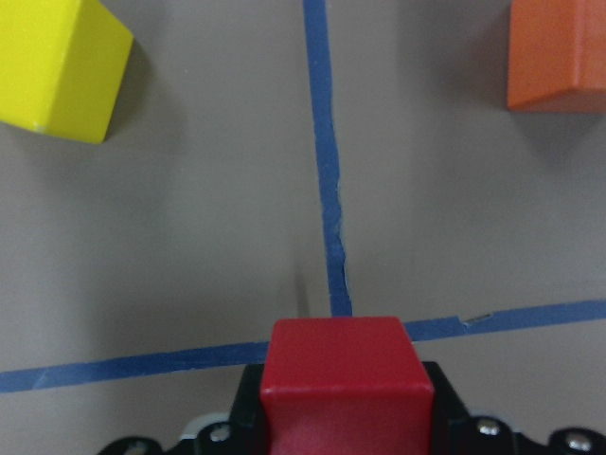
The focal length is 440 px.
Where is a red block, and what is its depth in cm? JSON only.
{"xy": [347, 389], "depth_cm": 12.9}
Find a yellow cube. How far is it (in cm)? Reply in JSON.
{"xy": [63, 47], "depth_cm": 14.1}
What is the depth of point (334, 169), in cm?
19.6
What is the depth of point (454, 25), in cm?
19.2
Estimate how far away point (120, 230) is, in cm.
19.4
